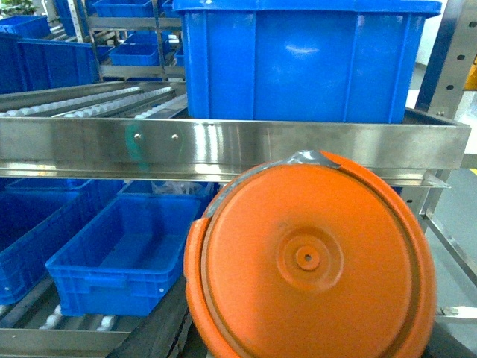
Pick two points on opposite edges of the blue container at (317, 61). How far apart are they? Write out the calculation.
Physical span ≈ 31.8 cm
Edges: (185, 61), (414, 61)
Apparent span = 414 - 185 = 229 px
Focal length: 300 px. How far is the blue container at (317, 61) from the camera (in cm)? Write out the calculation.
Distance from the camera = focal length * physical span / apparent span = 300 * 31.8 / 229 = 41.7 cm
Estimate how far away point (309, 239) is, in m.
0.064
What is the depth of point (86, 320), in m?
0.791
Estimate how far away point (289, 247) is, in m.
0.064
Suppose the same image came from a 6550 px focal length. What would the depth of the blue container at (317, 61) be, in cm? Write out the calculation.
Distance from the camera = focal length * physical span / apparent span = 6550 * 31.8 / 229 = 909.6 cm
